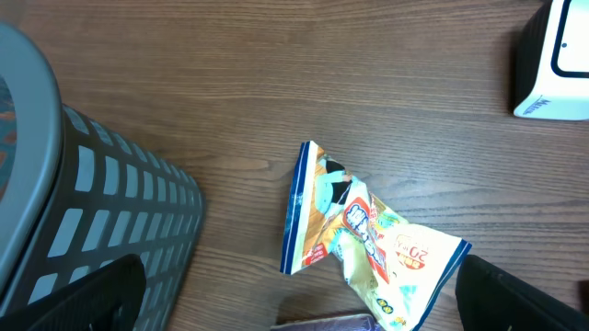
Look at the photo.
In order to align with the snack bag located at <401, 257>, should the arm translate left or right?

I'm going with right.

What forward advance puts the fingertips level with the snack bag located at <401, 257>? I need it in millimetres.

170 millimetres forward.

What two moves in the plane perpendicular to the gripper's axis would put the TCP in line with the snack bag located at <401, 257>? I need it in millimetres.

The sideways and vertical offset from the gripper's axis to the snack bag located at <401, 257> is 112 millimetres right and 154 millimetres down.

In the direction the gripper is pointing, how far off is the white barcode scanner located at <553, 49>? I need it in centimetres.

About 24.9 centimetres along the axis.

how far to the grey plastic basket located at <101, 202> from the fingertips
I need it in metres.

That's about 0.150 metres.

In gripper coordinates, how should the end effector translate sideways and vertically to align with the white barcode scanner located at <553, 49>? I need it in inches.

The gripper should go 10.2 inches right and 1.9 inches up.

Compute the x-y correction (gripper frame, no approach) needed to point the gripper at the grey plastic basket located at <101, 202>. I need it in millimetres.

To line the gripper up with the grey plastic basket located at <101, 202> in its own frame, it should move 120 millimetres left and 29 millimetres down.

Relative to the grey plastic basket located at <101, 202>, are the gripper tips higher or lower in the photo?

The gripper tips are lower in the photo.

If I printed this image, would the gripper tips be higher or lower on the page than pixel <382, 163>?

The gripper tips are lower in the image.

